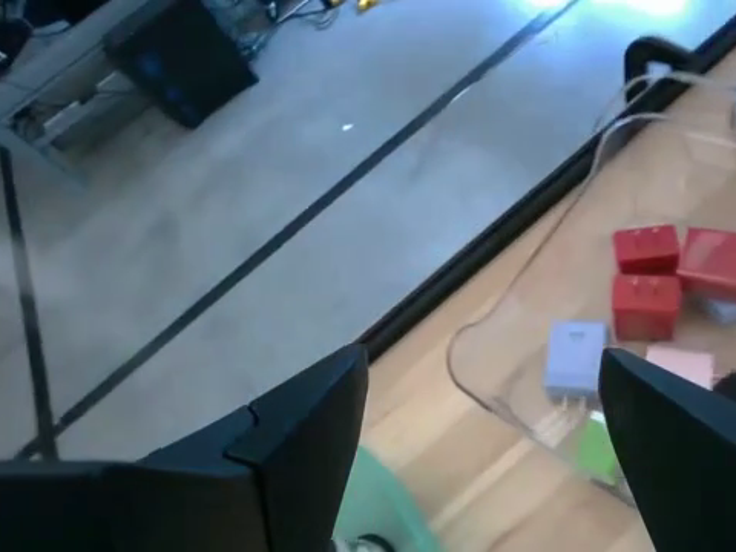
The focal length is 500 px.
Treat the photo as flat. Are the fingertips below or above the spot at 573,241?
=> below
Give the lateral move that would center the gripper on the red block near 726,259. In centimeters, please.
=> right: 19.4 cm
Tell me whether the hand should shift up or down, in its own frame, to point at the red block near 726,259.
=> down
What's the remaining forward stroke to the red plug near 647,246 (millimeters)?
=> 263 mm
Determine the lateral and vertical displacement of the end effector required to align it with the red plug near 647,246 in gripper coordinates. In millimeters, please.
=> right: 148 mm, down: 47 mm
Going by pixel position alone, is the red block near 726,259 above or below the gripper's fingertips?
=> above
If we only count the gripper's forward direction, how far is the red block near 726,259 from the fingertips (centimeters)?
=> 23.6 cm
